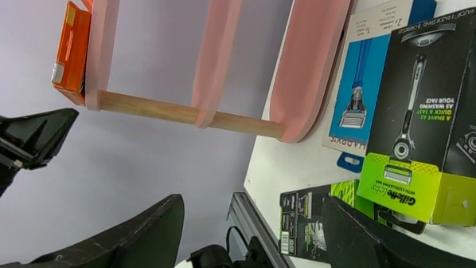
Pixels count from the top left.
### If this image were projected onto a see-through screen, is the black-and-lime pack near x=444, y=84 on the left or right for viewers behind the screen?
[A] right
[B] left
B

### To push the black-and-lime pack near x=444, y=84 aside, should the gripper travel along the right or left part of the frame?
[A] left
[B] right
B

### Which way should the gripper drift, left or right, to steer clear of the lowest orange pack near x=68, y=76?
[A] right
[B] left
A

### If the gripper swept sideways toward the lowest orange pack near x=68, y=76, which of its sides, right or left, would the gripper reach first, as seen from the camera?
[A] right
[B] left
A

